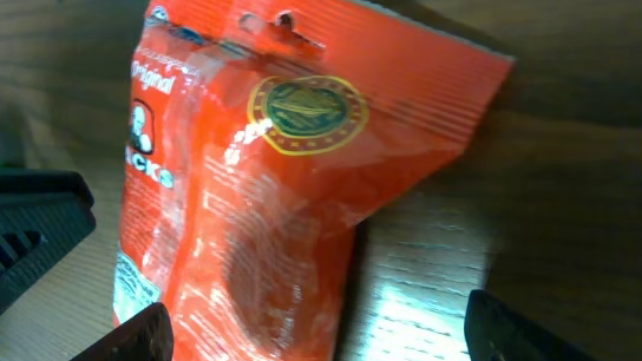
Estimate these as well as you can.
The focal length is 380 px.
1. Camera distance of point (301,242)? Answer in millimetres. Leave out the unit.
90
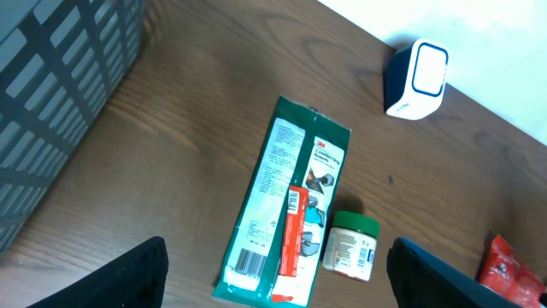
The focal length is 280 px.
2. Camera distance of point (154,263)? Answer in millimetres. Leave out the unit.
88
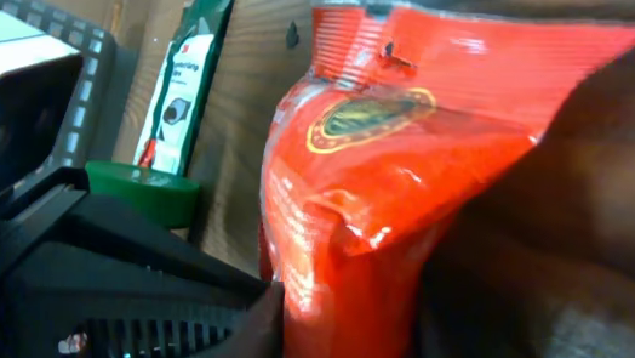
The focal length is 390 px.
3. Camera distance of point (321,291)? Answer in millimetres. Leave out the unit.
75
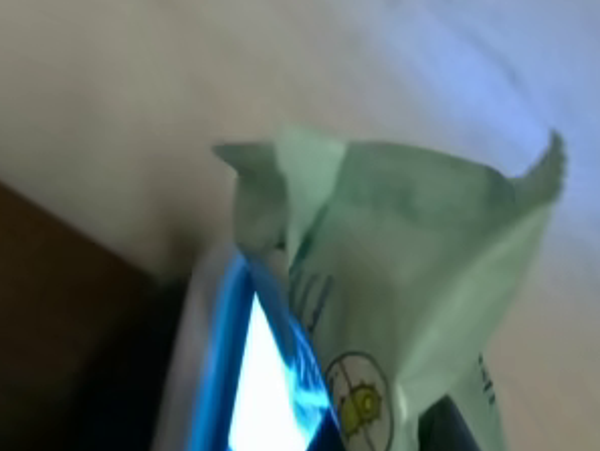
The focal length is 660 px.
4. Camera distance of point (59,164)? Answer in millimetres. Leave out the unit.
220
